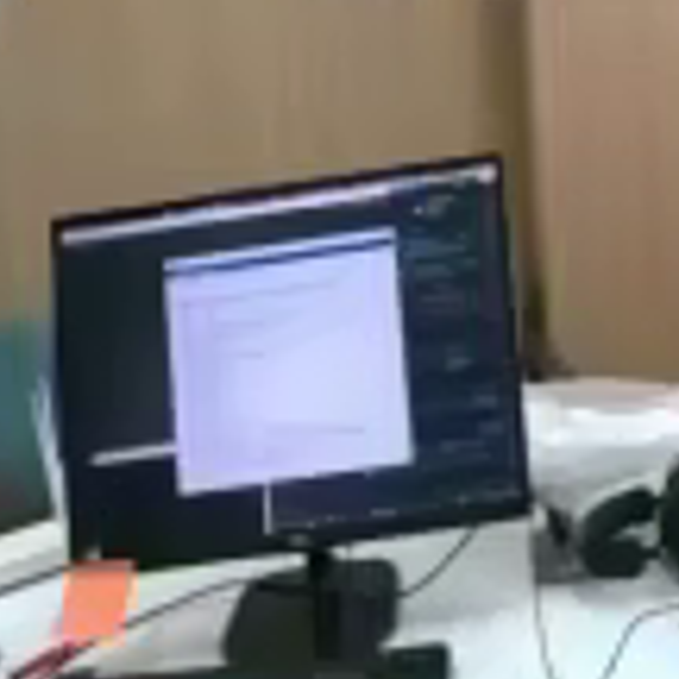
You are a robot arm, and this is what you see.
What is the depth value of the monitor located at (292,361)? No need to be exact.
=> roughly 3 ft
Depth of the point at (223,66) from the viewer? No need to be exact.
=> roughly 9 ft
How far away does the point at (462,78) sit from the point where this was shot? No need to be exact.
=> roughly 9 ft
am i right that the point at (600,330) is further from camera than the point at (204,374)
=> yep
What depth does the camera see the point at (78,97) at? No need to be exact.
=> roughly 9 ft
